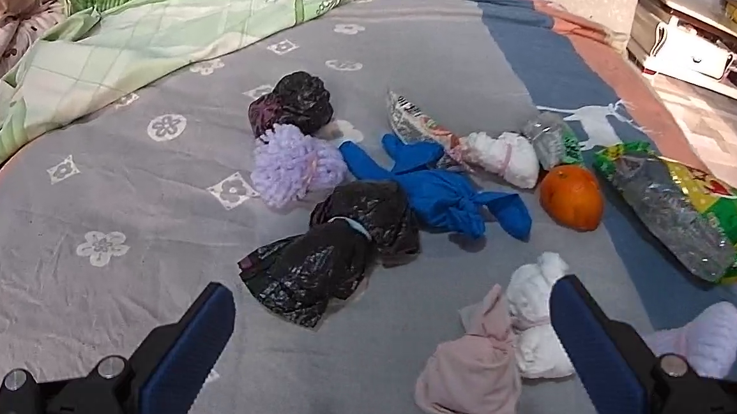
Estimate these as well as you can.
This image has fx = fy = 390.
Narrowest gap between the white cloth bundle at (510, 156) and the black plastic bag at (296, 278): 9.3cm
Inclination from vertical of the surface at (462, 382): 38°
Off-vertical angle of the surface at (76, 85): 62°
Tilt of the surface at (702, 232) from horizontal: 88°
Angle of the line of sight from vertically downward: 44°
